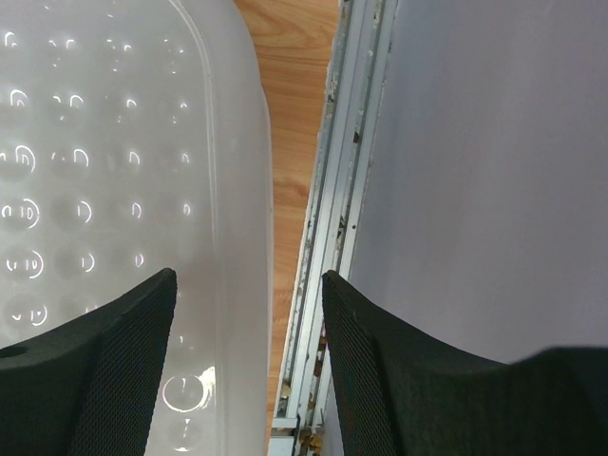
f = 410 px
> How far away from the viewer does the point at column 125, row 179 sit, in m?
0.132
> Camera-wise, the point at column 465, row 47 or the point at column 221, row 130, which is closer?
point at column 221, row 130
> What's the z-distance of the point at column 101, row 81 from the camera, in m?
0.130
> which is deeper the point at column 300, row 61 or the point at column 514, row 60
point at column 300, row 61
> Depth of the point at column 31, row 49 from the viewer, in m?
0.124
